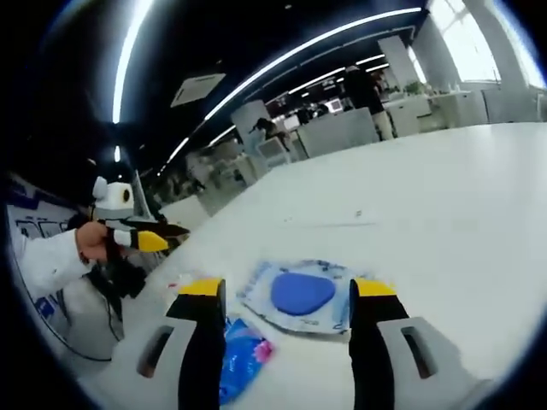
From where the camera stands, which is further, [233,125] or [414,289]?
[233,125]

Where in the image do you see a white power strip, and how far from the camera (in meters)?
(337, 224), 0.380 meters

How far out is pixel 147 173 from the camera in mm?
3992

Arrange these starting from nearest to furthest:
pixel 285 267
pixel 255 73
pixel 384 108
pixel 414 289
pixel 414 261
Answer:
pixel 414 289
pixel 414 261
pixel 285 267
pixel 384 108
pixel 255 73

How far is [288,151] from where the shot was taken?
116.64 inches

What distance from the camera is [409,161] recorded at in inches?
17.98

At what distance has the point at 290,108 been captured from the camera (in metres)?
3.220

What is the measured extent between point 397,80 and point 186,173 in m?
6.663

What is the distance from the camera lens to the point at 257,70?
3.354 meters

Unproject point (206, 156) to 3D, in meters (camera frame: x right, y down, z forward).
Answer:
(-2.237, -1.221, 4.789)

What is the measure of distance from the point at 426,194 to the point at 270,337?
15.72 inches

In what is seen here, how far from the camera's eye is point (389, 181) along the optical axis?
42.3 centimetres

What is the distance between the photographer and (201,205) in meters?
2.090

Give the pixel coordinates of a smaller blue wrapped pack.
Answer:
[243,357]

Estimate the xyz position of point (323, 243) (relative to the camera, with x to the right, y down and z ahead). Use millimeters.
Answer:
(78, 87, 345)

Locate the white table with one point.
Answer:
(444, 205)

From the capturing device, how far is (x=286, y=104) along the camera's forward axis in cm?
318.9

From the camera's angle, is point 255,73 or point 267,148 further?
point 255,73

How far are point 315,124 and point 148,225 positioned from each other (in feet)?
3.611

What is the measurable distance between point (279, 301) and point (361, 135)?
1.023 meters
